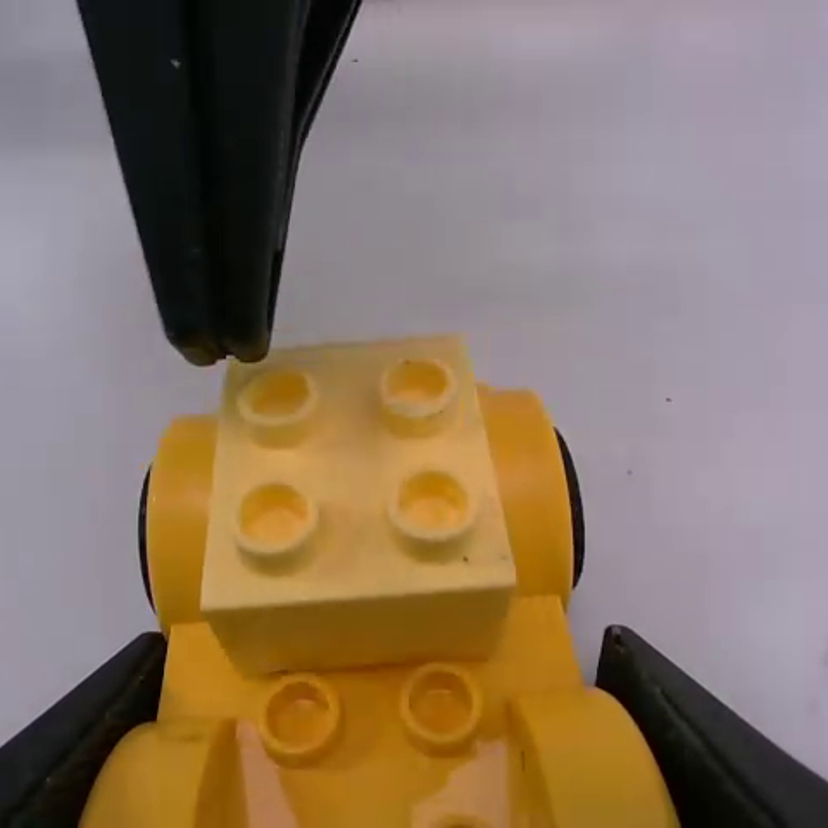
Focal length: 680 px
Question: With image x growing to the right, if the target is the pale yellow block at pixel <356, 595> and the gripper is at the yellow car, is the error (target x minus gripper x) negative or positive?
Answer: negative

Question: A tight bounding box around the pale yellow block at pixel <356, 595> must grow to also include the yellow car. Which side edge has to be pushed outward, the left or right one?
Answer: right

